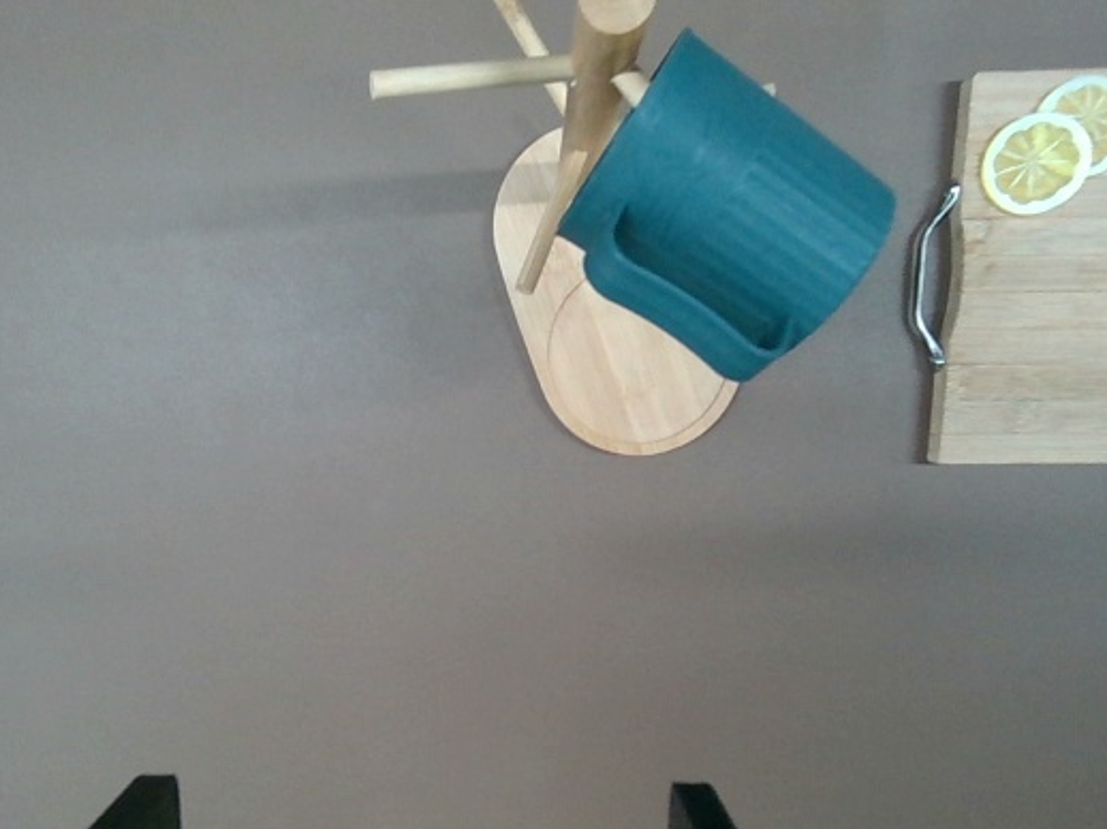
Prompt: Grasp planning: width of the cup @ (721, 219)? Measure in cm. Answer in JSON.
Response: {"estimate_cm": 8.9}

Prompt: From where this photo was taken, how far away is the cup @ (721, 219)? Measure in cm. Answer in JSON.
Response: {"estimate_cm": 25.9}

